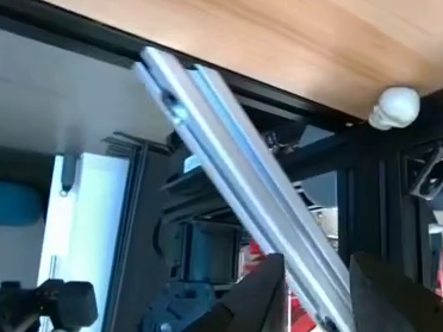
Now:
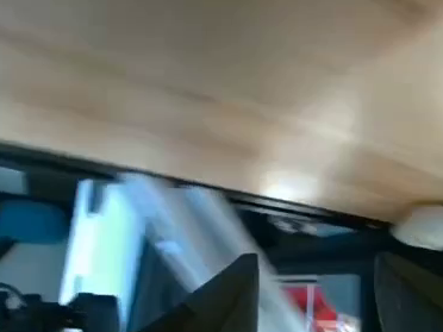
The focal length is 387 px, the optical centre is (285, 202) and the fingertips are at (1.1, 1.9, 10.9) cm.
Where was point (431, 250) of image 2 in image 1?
[398, 128]
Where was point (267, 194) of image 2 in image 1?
[264, 79]
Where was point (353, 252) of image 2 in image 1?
[332, 152]
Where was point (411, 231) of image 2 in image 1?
[382, 112]
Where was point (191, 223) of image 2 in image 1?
[205, 106]
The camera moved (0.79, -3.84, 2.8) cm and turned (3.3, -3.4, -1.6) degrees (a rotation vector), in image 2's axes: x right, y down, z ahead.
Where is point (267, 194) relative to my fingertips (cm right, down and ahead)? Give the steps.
In image 1: (264, 79)
Lens distortion: small
Without the rotation = (264, 79) rotated by (-3.3, 3.4, 1.6) degrees = (290, 103)
Disparity in y = 103 - 194 = -91 px
Pixels from centre = 103 - 202 = -99 px
Depth = (focal length * move down - pixels from centre * move ahead) / disparity = (387 * (-3.84) - (-99) * 2.8) / (-91) = (-1486.08 - (-277.2)) / (-91) = -1208.88 / (-91) = 13.3 cm
Right of the camera = (x - centre x) * depth / focal length = (267 - 285) * 13.3 / 387 = -0.6 cm
Down from the camera = (y - centre y) * depth / focal length = (194 - 202) * 13.3 / 387 = -0.3 cm
From the fingertips = (right, down, depth) - fingertips = (-0.6, -0.3, 13.3) - (1.1, 1.9, 10.9) = (-1.7, -2.2, 2.4) cm
Is that point where the fingertips would close? no
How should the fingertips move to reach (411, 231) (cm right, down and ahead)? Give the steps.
In image 1: (382, 112)
Lens distortion: small
Without the rotation = (382, 112) rotated by (-3.3, 3.4, 1.6) degrees = (408, 137)
Disparity in y = 137 - 231 = -94 px
Pixels from centre = 137 - 202 = -65 px
Depth = (focal length * move down - pixels from centre * move ahead) / disparity = (387 * (-3.84) - (-65) * 2.8) / (-94) = (-1486.08 - (-182)) / (-94) = -1304.08 / (-94) = 13.9 cm
Right of the camera = (x - centre x) * depth / focal length = (411 - 285) * 13.9 / 387 = 4.5 cm
Down from the camera = (y - centre y) * depth / focal length = (231 - 202) * 13.9 / 387 = 1.0 cm
From the fingertips = (right, down, depth) - fingertips = (4.5, 1.0, 13.9) - (1.1, 1.9, 10.9) = (3.4, -0.9, 3.0) cm
Is that point where the fingertips would close? no
